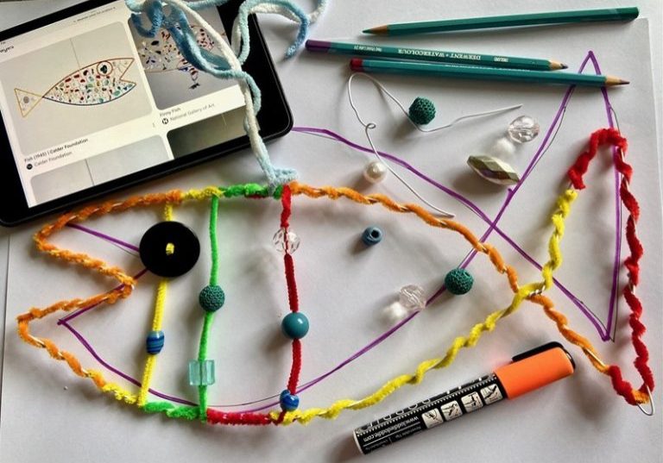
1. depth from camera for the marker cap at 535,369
18.2 inches
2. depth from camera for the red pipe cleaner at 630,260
18.6 inches
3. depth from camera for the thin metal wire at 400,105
19.4 inches
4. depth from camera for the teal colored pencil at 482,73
19.2 inches
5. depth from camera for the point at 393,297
18.8 inches
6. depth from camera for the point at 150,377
18.8 inches
